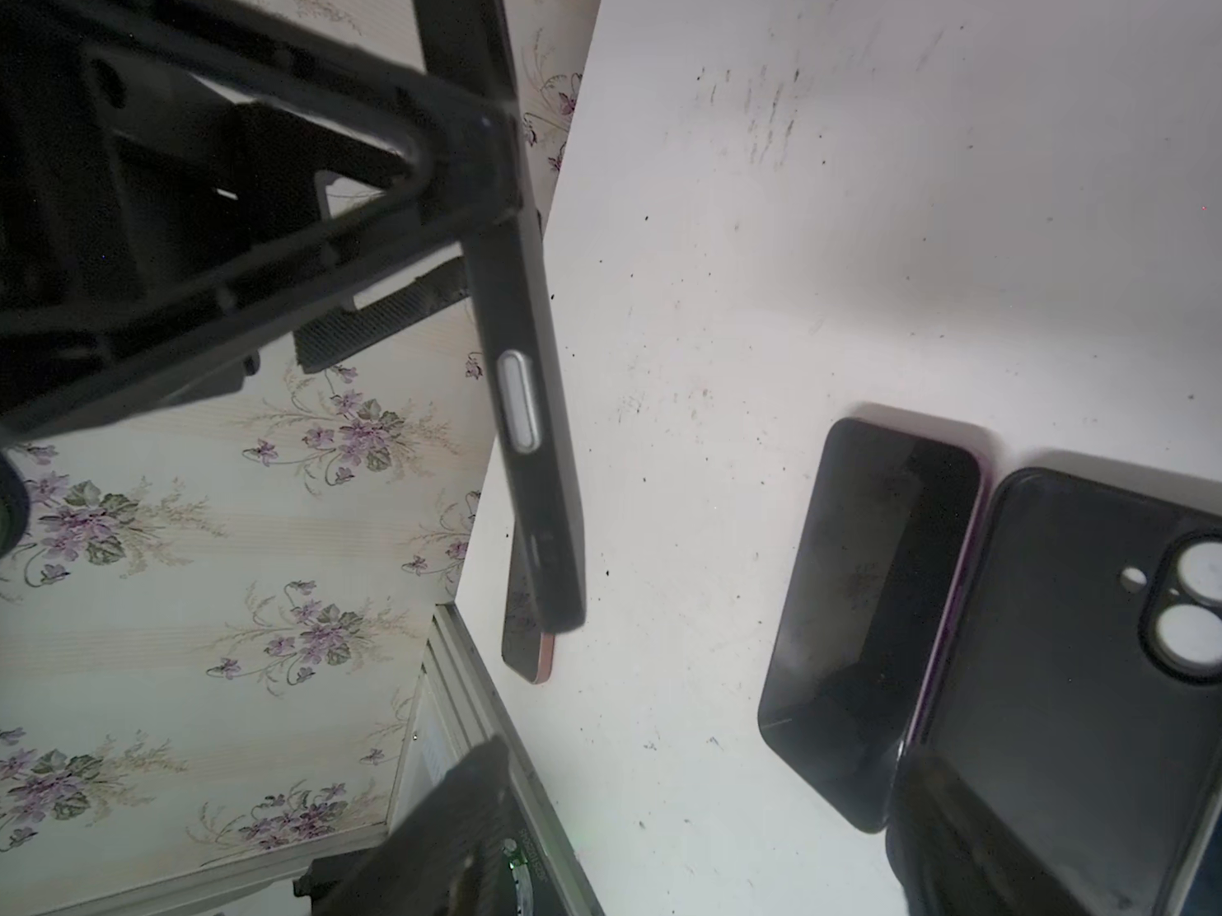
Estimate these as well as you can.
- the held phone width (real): 0.013 meters.
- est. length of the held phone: 0.077 meters.
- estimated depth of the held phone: 0.107 meters.
